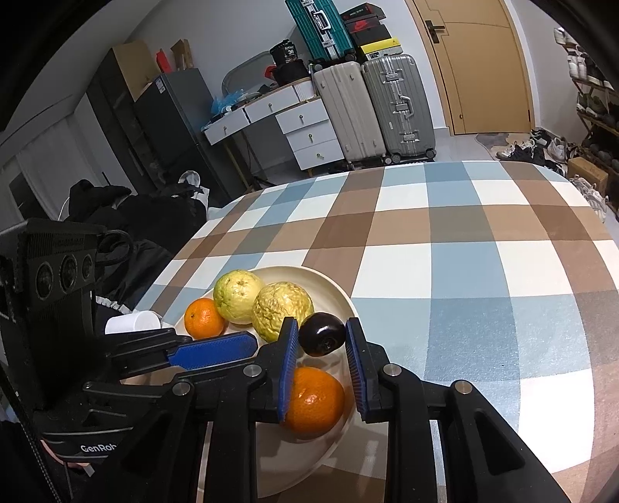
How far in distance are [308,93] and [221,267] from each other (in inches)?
65.07

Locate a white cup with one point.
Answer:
[134, 321]

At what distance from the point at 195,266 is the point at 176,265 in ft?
0.25

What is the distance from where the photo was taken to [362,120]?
143.6 centimetres

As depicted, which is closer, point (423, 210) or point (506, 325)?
point (506, 325)

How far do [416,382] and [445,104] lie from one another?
2529mm

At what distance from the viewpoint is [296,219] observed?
13.41 inches

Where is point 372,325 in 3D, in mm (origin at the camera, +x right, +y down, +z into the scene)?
(40, 44, 174)

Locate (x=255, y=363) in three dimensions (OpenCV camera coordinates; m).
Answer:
(-0.023, 0.034, 0.078)

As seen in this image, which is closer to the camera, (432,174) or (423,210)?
(423,210)

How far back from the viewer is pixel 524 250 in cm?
16.1

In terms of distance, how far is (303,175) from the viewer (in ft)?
6.61

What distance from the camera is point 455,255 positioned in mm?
191

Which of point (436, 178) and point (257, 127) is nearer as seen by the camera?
point (436, 178)

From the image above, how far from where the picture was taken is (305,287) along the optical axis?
205 millimetres

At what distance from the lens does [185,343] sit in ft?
0.42

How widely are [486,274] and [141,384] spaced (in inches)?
15.21

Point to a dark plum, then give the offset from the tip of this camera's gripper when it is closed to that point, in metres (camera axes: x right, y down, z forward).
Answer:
(323, 335), offset (0.000, -0.003, -0.014)

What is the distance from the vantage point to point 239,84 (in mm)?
1724
